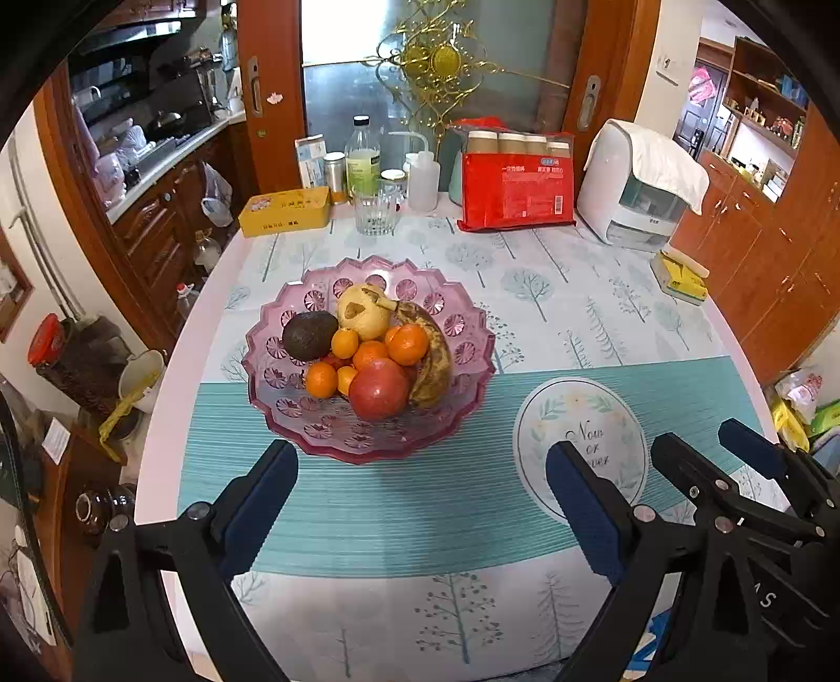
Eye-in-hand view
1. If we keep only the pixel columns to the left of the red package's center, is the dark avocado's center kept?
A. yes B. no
A
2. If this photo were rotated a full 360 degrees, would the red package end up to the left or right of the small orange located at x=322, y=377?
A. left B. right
B
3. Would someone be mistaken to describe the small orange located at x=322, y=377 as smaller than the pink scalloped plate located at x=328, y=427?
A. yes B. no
B
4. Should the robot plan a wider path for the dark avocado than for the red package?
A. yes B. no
B
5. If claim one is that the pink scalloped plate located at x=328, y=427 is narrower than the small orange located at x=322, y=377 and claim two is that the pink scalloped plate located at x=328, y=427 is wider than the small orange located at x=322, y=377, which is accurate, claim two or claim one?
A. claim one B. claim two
B
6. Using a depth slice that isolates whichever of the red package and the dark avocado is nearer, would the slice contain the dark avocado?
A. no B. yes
B
